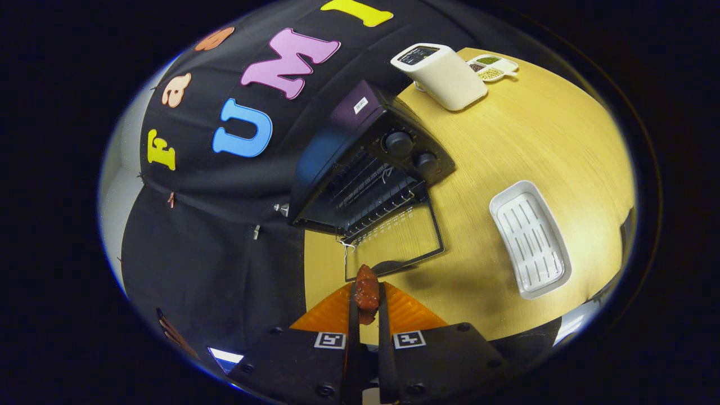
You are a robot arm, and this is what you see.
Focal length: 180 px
<question>What's the as-the-crow-flies distance from the table at <506, 146> to the food at <367, 293>?
A. 196 mm
B. 321 mm
C. 859 mm
D. 525 mm</question>
<answer>B.</answer>
<question>What's the as-the-crow-flies distance from the point at <365, 77> to the point at <418, 194>?
A. 631 mm
B. 313 mm
C. 1272 mm</question>
<answer>A.</answer>
<question>What's the as-the-crow-flies distance from the point at <323, 77> to the point at <256, 158>?
A. 292 mm
B. 542 mm</question>
<answer>B.</answer>
<question>What's the as-the-crow-flies distance from the point at <293, 240> to the point at <255, 181>?
A. 274 mm
B. 504 mm</question>
<answer>B.</answer>
